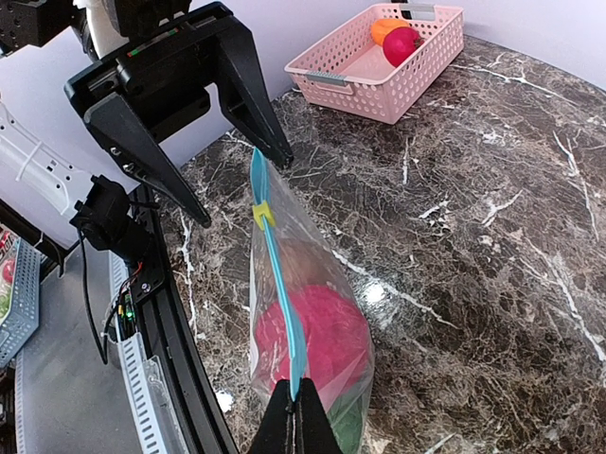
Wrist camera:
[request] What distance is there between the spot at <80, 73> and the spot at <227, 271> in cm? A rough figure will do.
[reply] about 31 centimeters
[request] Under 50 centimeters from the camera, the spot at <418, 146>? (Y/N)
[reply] Y
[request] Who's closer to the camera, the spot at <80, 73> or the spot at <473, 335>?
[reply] the spot at <80, 73>
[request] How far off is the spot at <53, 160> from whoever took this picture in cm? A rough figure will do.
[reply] about 34 centimeters
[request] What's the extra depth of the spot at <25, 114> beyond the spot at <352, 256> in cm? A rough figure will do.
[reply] about 9 centimeters
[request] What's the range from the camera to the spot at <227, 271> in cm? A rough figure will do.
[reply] about 41 centimeters
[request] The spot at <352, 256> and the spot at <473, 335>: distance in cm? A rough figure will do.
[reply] about 15 centimeters
